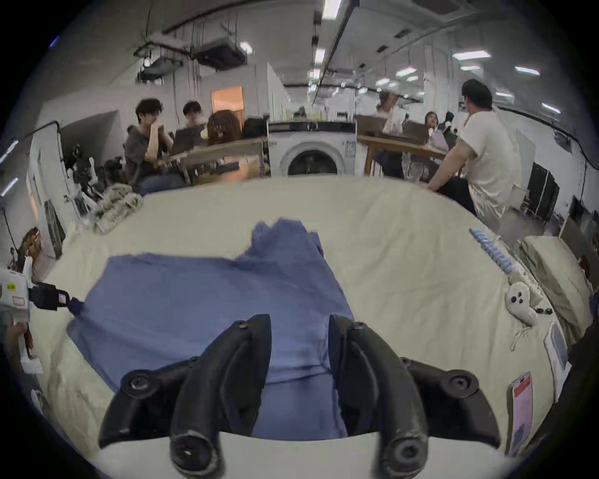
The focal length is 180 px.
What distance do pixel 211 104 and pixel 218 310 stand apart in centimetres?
659.5

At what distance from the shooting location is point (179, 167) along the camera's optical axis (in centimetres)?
132.2

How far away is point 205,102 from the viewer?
4.10 m

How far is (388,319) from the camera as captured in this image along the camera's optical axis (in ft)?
0.72

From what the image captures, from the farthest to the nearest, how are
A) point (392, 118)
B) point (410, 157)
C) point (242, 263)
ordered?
1. point (410, 157)
2. point (392, 118)
3. point (242, 263)

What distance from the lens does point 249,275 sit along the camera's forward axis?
0.934 ft

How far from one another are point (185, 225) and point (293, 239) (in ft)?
1.23

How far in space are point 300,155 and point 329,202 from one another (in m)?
0.73

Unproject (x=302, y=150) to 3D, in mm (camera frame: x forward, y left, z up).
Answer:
(1069, -20, 586)

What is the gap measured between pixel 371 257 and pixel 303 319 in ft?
0.61

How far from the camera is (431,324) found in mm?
200

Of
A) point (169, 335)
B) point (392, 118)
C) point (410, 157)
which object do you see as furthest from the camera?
point (410, 157)

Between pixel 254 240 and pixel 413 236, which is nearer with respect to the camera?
pixel 254 240

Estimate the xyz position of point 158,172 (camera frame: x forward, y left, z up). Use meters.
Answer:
(1.170, 1.241, 0.588)

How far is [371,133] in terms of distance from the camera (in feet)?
3.41

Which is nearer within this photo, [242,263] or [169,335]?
[169,335]

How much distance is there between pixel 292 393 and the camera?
0.486ft

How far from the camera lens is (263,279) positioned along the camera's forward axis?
27.6 centimetres

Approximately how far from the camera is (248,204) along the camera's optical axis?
0.55 m

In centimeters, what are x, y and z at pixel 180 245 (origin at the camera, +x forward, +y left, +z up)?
(38.0, 29.6, -1.6)

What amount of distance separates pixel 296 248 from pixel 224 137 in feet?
3.72

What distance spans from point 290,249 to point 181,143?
4.649 feet

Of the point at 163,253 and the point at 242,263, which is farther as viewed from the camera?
the point at 163,253
